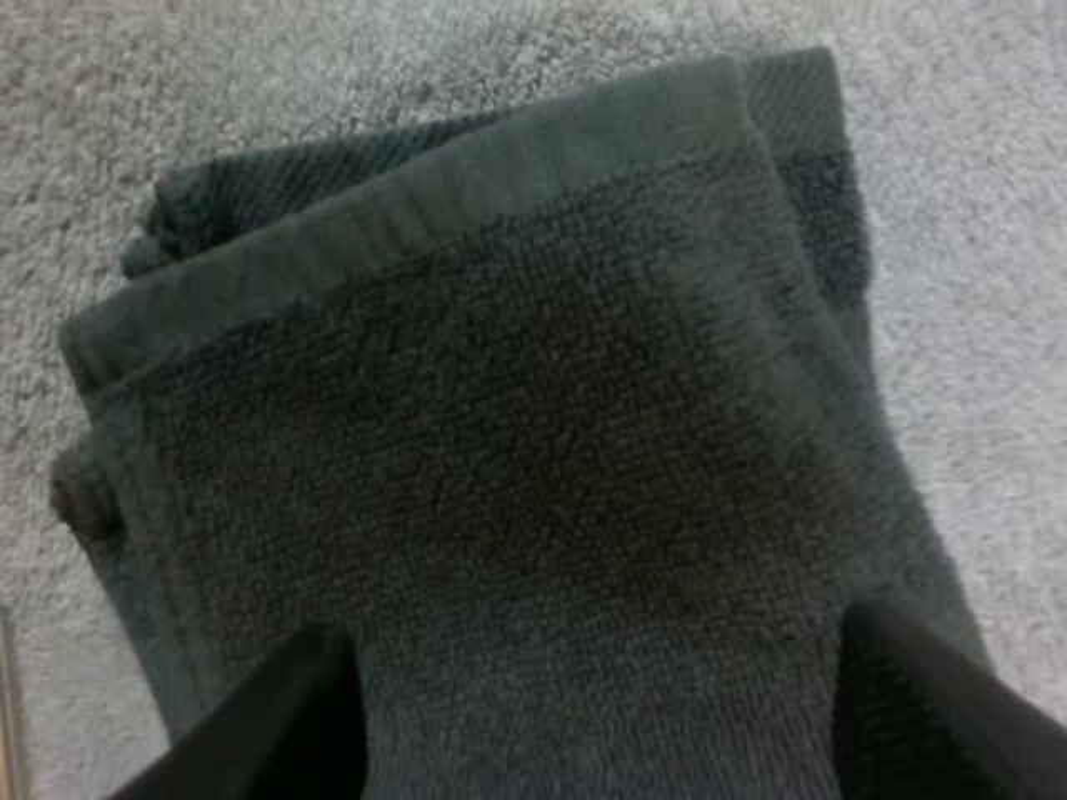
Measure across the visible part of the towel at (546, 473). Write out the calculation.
Real size ≈ 14.4 cm
Opposite edges: (97, 567), (877, 405)
Size in pixels = √((877 − 97)² + (567 − 405)²) = 797 px
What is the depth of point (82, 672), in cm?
22.2
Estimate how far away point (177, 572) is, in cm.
18.0
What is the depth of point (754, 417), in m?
0.162
